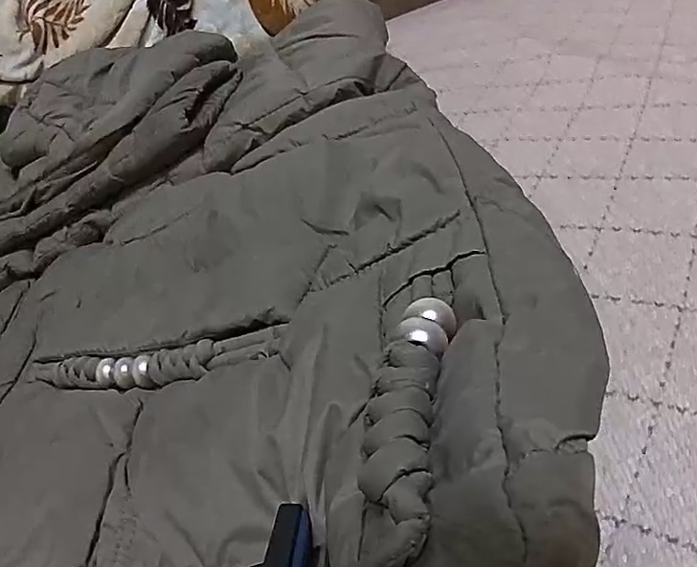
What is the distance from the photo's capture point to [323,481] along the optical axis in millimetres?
125

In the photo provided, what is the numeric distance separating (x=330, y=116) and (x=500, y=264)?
171 millimetres

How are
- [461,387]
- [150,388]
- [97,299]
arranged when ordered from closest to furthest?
1. [461,387]
2. [150,388]
3. [97,299]

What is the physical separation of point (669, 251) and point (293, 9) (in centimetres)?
55.4

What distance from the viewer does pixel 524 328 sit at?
0.13 metres

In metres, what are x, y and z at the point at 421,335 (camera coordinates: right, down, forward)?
(0.018, 0.013, 0.143)

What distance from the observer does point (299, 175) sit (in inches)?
9.57

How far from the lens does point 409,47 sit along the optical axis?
47.2cm

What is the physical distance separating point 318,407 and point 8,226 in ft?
1.07

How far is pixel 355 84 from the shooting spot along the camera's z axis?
325 mm

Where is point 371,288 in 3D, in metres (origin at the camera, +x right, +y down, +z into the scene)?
(0.007, 0.001, 0.170)

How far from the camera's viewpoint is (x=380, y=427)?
126 mm

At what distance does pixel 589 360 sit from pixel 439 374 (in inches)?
1.38

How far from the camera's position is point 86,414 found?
0.604 ft

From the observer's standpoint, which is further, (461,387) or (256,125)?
(256,125)

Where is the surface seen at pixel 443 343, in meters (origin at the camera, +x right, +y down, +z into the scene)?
(0.023, 0.014, 0.142)

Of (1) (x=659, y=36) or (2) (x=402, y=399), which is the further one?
(1) (x=659, y=36)

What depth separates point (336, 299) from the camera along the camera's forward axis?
0.570 ft

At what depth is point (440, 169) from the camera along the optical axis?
0.651ft

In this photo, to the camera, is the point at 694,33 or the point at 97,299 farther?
the point at 694,33

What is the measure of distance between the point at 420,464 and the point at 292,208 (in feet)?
0.45

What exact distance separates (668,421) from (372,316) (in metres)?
0.08

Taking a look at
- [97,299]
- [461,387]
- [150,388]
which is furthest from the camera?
[97,299]
